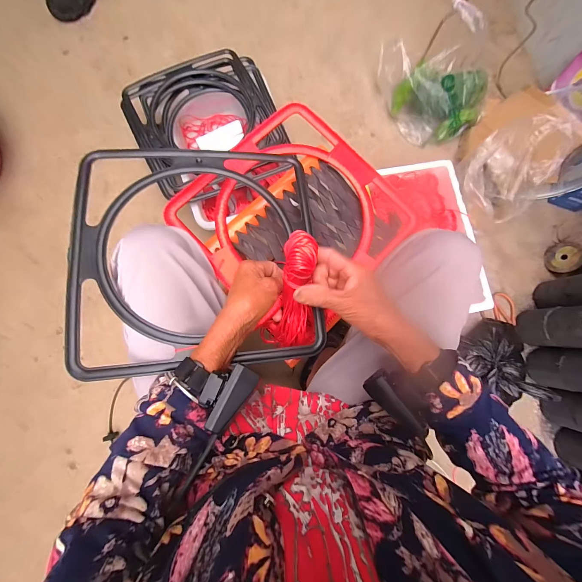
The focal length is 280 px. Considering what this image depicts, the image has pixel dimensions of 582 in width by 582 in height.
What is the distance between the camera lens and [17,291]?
76.0cm

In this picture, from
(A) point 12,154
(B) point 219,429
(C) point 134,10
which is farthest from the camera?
(C) point 134,10

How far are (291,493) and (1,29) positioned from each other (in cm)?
141.1

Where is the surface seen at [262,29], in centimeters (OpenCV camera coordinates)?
(-9.1, -84.4, 91.0)

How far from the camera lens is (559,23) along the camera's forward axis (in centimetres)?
86.7

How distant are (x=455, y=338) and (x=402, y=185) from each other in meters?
0.517

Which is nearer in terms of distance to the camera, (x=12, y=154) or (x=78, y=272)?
(x=78, y=272)

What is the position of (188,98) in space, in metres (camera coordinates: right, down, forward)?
(-0.279, -0.523, 0.764)

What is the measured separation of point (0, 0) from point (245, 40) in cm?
73.6

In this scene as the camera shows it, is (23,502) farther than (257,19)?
No

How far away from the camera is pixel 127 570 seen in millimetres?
204

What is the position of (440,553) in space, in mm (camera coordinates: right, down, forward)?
(94, 165, 170)

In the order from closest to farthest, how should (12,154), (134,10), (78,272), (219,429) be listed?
(219,429) < (78,272) < (12,154) < (134,10)

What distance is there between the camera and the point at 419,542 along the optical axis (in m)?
0.179

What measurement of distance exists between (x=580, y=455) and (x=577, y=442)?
33 mm

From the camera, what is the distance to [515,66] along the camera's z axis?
97.2 centimetres

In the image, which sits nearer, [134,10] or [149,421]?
[149,421]

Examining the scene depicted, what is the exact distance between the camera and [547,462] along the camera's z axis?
10.11 inches

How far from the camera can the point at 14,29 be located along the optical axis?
2.775 feet

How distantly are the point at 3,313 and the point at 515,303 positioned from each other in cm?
142.3

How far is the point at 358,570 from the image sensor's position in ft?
0.550

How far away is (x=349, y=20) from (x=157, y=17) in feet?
2.068

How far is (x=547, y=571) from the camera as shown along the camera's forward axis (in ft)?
0.579
